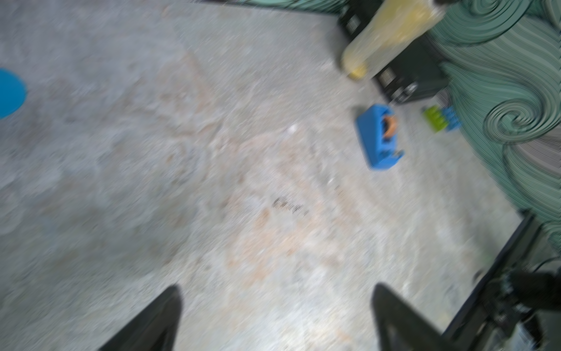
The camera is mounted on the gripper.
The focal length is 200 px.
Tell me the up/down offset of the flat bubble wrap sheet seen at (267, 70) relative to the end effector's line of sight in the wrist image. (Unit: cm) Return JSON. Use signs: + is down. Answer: {"down_cm": -9.2}
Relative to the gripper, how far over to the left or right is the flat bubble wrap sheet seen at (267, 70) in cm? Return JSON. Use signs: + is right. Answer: {"right_cm": -1.9}
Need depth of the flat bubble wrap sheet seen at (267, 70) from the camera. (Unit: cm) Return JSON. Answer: {"value_cm": 39.2}
